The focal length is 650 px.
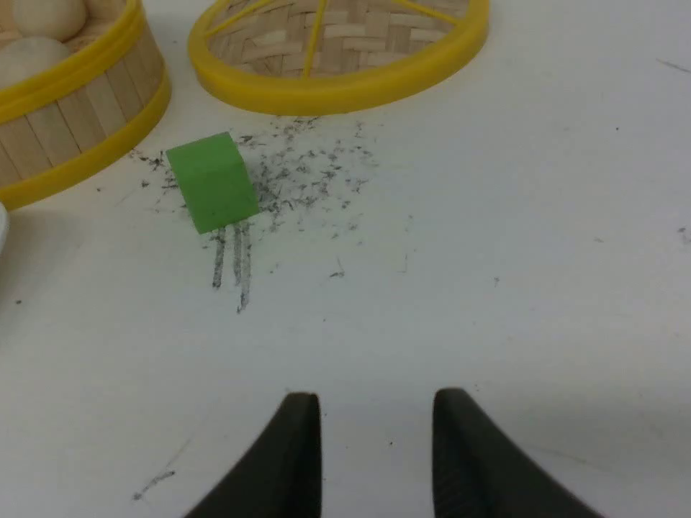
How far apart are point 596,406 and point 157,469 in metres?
0.164

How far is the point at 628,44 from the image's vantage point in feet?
1.366

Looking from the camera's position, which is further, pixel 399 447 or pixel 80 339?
pixel 80 339

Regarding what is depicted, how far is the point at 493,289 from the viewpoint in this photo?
285 mm

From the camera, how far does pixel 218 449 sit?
24.7 cm

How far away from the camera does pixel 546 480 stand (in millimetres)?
84

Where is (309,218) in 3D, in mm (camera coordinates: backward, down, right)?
(-341, -21, -19)

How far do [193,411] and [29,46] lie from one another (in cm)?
27.0

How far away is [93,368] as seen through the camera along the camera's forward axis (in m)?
0.287

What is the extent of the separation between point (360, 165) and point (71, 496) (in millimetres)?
218

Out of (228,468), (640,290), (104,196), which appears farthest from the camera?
(104,196)

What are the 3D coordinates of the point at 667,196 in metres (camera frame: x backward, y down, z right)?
(-0.311, -0.030, 0.153)

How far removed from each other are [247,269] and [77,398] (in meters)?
0.095

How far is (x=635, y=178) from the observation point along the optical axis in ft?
1.061

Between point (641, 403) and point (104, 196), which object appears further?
point (104, 196)

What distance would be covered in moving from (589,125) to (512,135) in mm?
41

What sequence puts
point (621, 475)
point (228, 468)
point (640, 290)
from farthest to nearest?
1. point (640, 290)
2. point (228, 468)
3. point (621, 475)

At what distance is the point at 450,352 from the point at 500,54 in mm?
249

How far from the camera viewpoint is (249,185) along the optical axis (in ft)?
1.104

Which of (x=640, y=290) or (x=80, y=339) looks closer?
(x=640, y=290)

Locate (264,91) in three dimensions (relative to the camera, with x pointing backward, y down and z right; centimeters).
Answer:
(-41.2, -10.5, -5.1)

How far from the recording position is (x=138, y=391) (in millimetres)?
274

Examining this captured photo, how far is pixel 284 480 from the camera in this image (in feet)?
0.274
